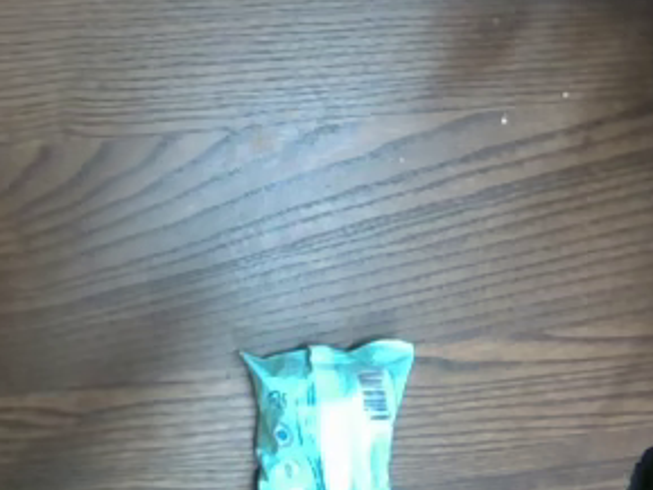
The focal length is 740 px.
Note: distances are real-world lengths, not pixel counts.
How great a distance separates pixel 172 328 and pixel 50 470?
9.3cm

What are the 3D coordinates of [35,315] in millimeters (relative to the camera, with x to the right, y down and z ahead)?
(-145, 35, 351)

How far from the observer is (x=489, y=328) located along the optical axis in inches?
15.96

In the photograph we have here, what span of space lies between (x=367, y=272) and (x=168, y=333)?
0.108 metres

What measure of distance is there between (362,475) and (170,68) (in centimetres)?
22.1

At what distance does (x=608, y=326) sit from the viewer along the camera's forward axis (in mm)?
421

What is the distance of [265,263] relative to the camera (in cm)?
37.7

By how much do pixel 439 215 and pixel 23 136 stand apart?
218 millimetres

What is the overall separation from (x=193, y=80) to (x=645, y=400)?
0.299 meters

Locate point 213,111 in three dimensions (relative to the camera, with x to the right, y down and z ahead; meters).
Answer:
(-0.059, -0.068, 0.371)

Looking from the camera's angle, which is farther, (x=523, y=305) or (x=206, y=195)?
(x=523, y=305)

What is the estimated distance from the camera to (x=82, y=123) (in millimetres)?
356

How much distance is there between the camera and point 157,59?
0.364 metres

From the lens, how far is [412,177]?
395mm

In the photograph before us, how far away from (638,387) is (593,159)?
127mm

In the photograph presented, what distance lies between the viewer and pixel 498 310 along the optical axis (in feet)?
1.333

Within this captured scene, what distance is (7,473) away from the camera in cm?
34.8

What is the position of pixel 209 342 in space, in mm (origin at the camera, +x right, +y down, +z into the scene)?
(-61, 49, 371)

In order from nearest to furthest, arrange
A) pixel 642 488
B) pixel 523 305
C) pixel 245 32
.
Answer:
pixel 642 488 → pixel 245 32 → pixel 523 305

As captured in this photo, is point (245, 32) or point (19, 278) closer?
point (19, 278)

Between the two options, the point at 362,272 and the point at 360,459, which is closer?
the point at 360,459

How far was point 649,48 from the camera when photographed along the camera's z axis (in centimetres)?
42.6

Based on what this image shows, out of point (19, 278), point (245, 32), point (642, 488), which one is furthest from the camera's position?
point (245, 32)
